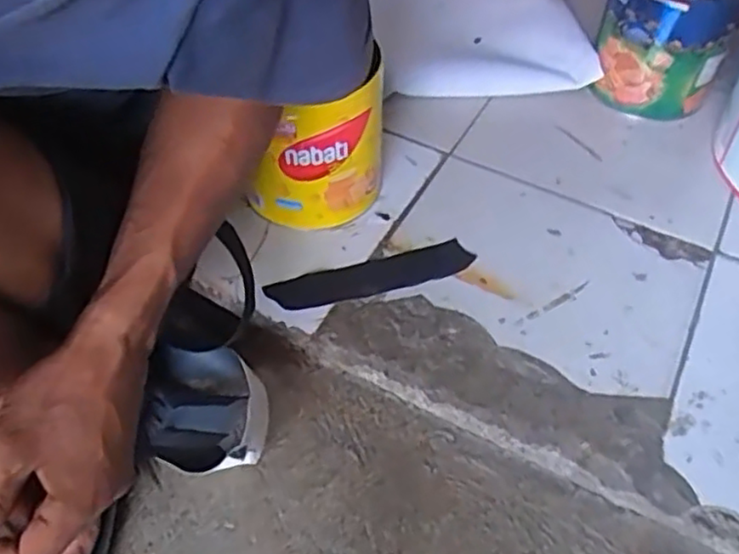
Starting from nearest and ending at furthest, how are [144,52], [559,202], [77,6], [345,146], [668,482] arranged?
[77,6] < [144,52] < [668,482] < [345,146] < [559,202]

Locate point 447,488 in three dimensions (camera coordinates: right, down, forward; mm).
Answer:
(63, 171, 539)

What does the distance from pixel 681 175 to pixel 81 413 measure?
667 millimetres

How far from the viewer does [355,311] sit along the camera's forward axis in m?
0.622

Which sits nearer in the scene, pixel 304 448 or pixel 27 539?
pixel 27 539

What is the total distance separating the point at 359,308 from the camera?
624mm

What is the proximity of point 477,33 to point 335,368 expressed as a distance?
51.1 centimetres

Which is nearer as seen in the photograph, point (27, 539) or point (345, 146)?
point (27, 539)

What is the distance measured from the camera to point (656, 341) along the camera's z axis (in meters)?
0.611

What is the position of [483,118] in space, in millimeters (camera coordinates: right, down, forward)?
(138, -191, 807)

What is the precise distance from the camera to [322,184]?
2.091 feet

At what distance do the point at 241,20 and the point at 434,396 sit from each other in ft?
1.193

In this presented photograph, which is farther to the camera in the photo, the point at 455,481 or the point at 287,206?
the point at 287,206

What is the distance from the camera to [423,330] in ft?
2.009

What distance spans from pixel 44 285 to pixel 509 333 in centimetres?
40.2

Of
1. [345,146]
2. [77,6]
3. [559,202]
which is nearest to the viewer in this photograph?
[77,6]

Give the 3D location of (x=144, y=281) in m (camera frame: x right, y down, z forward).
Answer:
(-0.126, 0.003, 0.376)

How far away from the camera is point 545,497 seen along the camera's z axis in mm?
538

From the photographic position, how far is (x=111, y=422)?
0.351 m

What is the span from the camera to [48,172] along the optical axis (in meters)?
0.349

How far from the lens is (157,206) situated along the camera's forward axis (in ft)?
1.317

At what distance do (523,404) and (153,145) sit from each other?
36.1cm

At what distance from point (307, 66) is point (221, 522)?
13.67 inches
